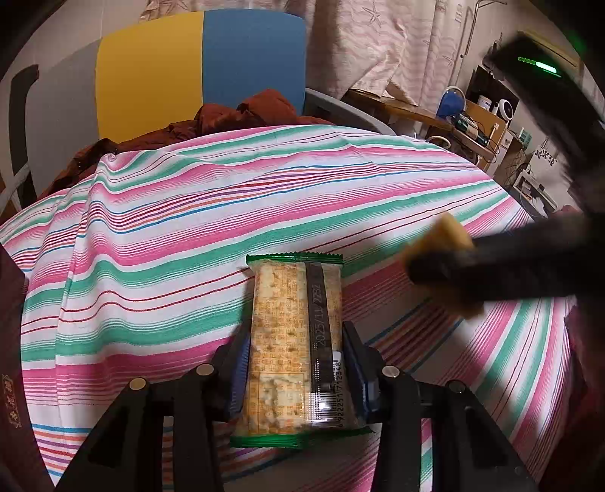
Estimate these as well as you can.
[request] Going by depth from the camera, is pixel <102, 212> the nearer one relative to pixel <410, 129>?
[reply] yes
[request] How far away from the viewer does the cracker packet sit?
[reply] 10.0cm
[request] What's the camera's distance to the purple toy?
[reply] not in view
